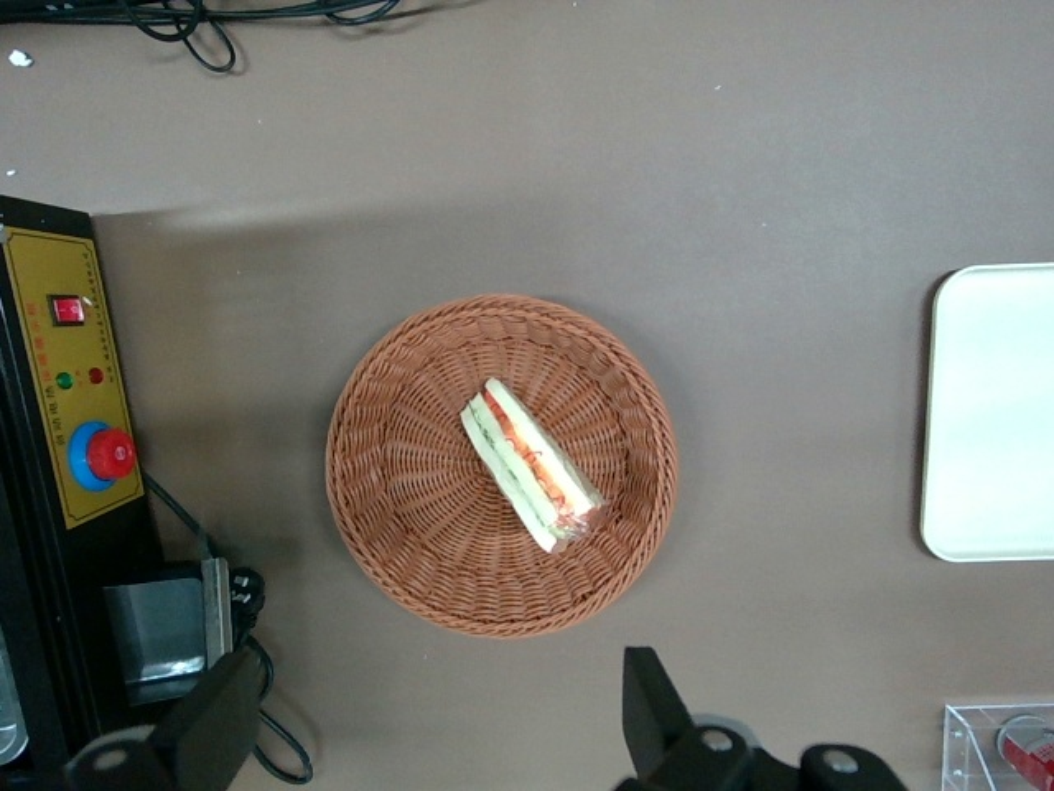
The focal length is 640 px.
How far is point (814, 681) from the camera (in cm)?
61.0
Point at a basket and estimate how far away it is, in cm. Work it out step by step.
Position in the image: (425, 523)
Opposite edges: (326, 466), (676, 466)
Span in pixels = 676 - 326 = 350 px
Real span ≈ 29.0 cm
Depth = focal length × real span / span in pixels = 640 × 29.0 / 350 = 53.0 cm
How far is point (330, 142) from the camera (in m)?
0.55
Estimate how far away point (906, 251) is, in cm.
54.8
